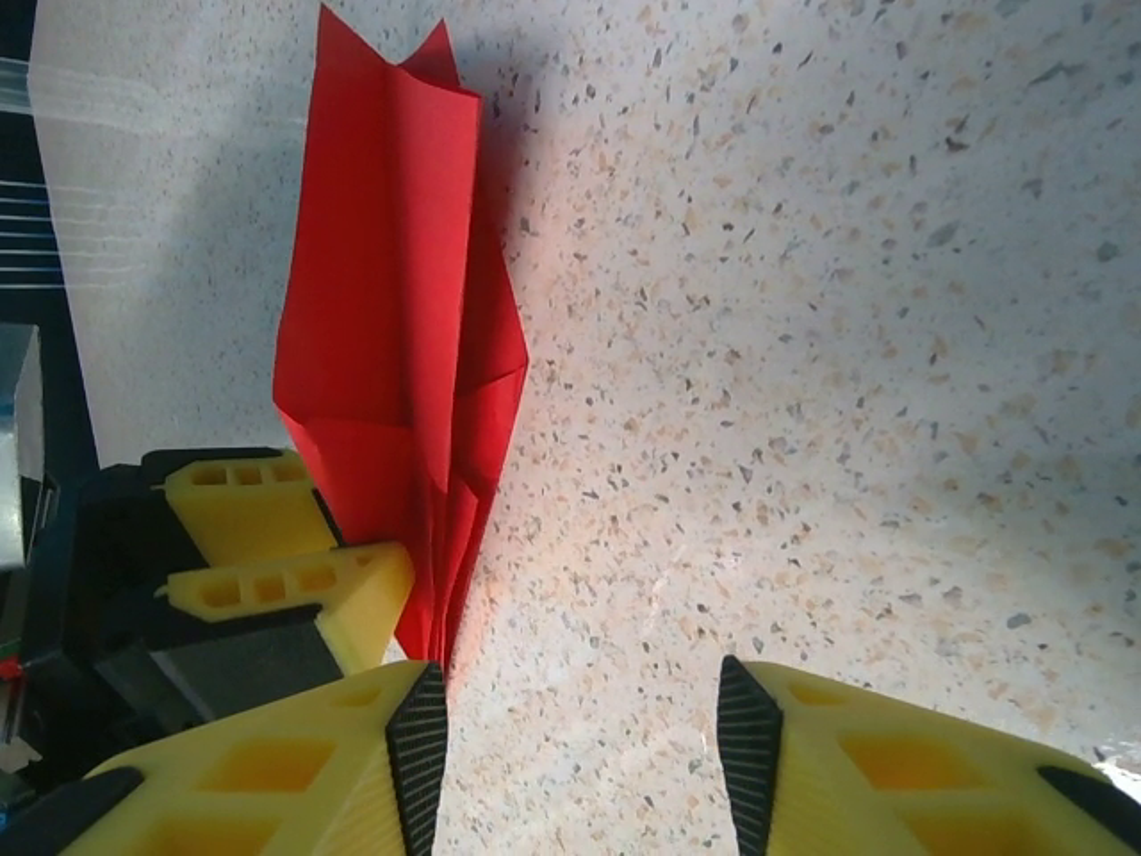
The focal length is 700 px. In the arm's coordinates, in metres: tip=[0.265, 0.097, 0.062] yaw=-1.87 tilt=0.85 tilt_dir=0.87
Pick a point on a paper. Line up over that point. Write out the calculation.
Paper: pixel (402, 320)
Going straight down, the gripper lands at: (800, 584)
Error right in the image ~ -0.096 m
Error up in the image ~ 0.051 m
Image right, in the arm's axes = (cos(yaw), sin(yaw)) = (cos(-1.87), sin(-1.87)) = (-0.295, -0.956)
Image up, in the arm's axes = (-sin(yaw), cos(yaw)) = (0.956, -0.295)
Move = error right * image right + error up * image up = -0.096 * (-0.295, -0.956) + 0.051 * (0.956, -0.295) = (0.077, 0.077) m
Target = tip + move = (0.265, 0.097) + (0.077, 0.077) = (0.342, 0.174) m
Length of the move = sqrt(0.077**2 + 0.077**2) = 0.109 m
Lined up already (within 0.02 m)? 0.109 >= 0.02, so no
